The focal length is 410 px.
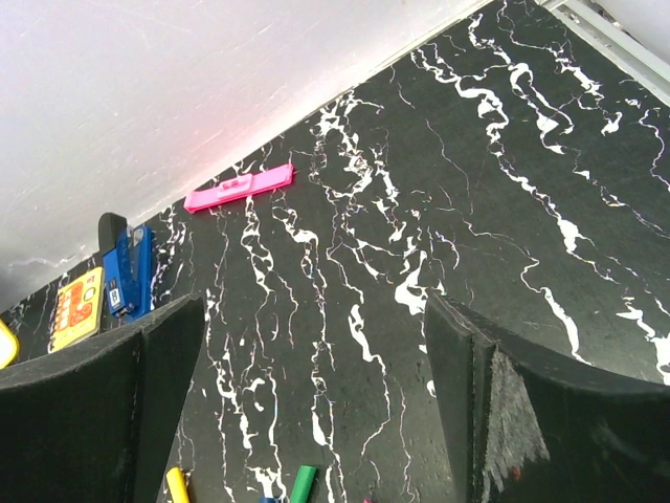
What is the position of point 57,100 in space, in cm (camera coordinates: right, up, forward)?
(-31.6, 17.6, 46.2)

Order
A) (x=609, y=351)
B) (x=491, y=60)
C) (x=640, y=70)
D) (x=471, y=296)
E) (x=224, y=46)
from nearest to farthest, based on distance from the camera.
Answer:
(x=609, y=351) < (x=471, y=296) < (x=640, y=70) < (x=491, y=60) < (x=224, y=46)

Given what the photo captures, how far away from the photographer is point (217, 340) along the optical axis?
41.7 cm

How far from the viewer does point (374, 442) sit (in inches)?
11.75

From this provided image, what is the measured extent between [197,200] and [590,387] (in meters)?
0.522

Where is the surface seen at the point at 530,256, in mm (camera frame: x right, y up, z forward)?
(146, -1, 307)

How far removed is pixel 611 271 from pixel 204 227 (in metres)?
0.426

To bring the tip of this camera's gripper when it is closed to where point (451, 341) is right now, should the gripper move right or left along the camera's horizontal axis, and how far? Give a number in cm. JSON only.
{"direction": "right", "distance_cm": 4.2}

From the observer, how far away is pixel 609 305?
267 millimetres

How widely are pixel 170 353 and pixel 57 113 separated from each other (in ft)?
1.613

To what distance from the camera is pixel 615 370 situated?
250 mm

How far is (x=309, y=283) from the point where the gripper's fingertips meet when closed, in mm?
246

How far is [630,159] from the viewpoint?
30.4 centimetres

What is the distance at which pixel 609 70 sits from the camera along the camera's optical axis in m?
0.346

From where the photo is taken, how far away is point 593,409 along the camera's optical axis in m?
0.057

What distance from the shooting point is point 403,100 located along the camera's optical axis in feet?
1.475

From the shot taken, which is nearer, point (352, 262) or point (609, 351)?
point (609, 351)

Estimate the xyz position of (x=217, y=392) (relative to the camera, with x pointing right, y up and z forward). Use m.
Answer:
(-0.112, -0.129, 0.387)

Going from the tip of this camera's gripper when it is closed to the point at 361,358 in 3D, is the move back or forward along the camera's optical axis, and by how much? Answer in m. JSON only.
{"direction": "forward", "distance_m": 0.184}

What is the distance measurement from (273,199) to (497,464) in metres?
0.417

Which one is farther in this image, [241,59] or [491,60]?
[241,59]

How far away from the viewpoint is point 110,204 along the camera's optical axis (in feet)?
1.919

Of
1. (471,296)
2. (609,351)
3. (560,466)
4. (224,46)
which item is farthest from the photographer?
(224,46)

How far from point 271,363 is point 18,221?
0.462 m

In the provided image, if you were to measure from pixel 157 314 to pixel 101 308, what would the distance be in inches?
19.49

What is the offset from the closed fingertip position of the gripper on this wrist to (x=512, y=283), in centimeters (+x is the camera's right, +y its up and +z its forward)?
(13.9, -0.4, 15.5)

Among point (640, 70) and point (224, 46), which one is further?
point (224, 46)
